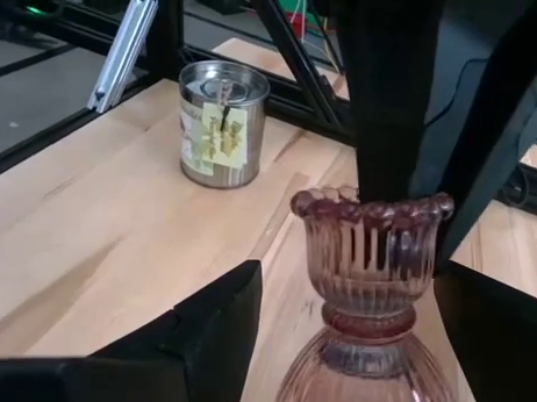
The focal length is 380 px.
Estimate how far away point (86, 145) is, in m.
0.35
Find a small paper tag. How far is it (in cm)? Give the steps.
Pixel: (223, 145)
Opposite edges: (204, 132), (247, 140)
Apparent size = sqrt((247 - 204)**2 + (140 - 132)**2) = 44 px
Real size ~ 3.5 cm
Depth = focal length * real size / apparent size = 380 * 3.5 / 44 = 30.2 cm
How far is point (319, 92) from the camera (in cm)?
43.1
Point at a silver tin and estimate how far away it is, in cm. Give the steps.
Pixel: (221, 83)
Opposite edges: (224, 62), (224, 187)
Apparent size = 187 - 62 = 125 px
Real size ~ 11.1 cm
Depth = focal length * real size / apparent size = 380 * 11.1 / 125 = 33.7 cm
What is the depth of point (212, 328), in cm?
6.8
